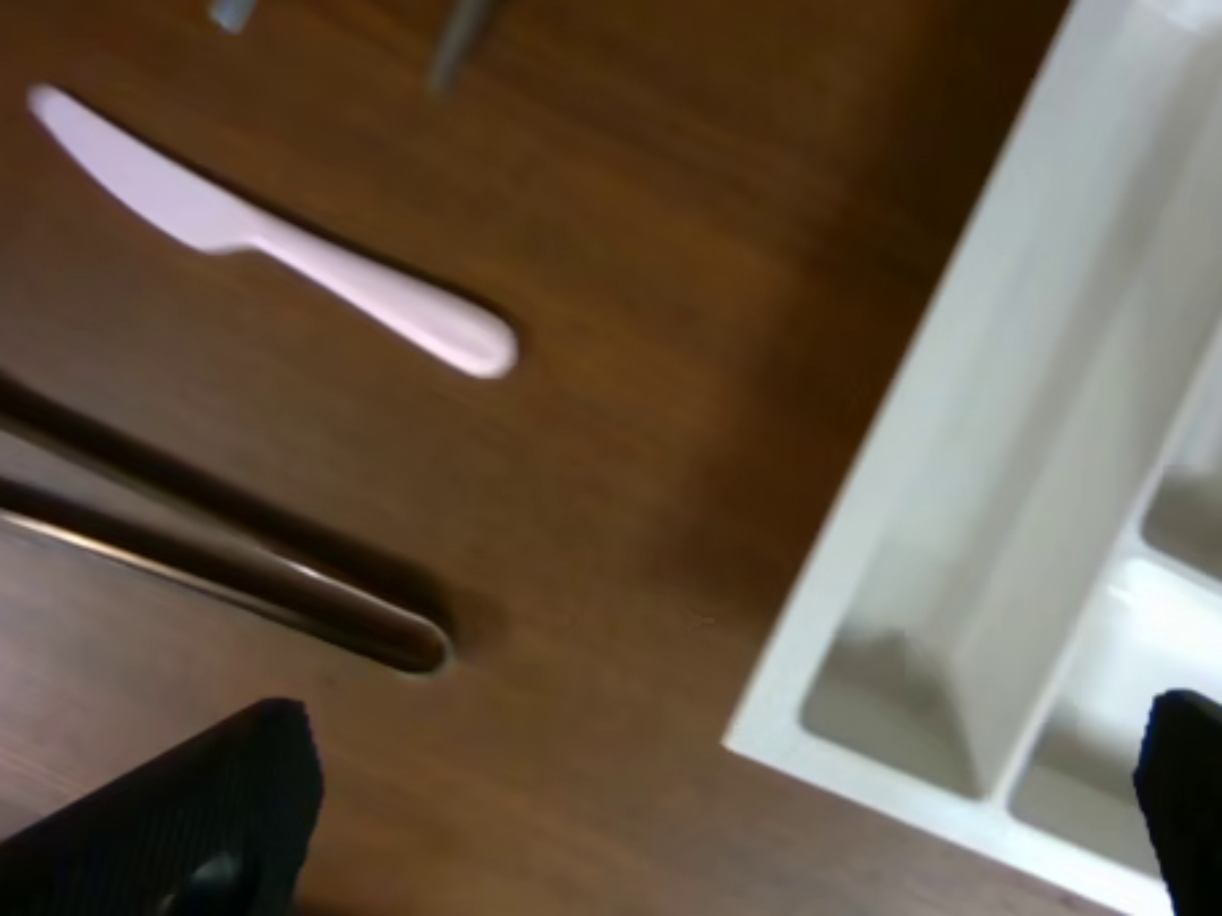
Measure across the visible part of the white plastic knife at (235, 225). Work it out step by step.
True size ~ 16.8 cm
Edge pixels: (50, 131), (512, 366)
Size in the image = sqrt((512 - 50)**2 + (366 - 131)**2) = 518 px
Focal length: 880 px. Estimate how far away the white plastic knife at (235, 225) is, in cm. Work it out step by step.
Depth = focal length * true size / size in the image = 880 * 16.8 / 518 = 28.5 cm
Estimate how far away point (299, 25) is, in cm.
29.2
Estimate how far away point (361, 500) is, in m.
0.304
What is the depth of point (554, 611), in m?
0.313
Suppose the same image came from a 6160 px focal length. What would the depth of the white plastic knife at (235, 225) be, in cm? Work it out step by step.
Depth = focal length * true size / size in the image = 6160 * 16.8 / 518 = 199.8 cm
